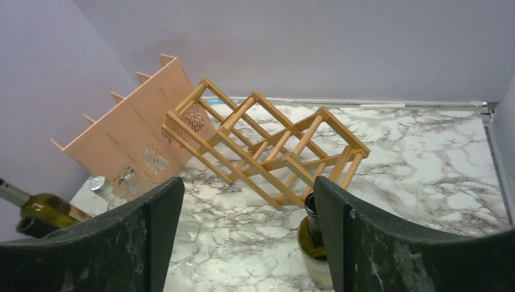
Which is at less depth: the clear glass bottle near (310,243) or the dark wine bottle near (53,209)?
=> The clear glass bottle
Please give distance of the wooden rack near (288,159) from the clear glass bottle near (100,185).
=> 35.5 cm
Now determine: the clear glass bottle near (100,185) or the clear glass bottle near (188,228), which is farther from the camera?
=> The clear glass bottle near (188,228)
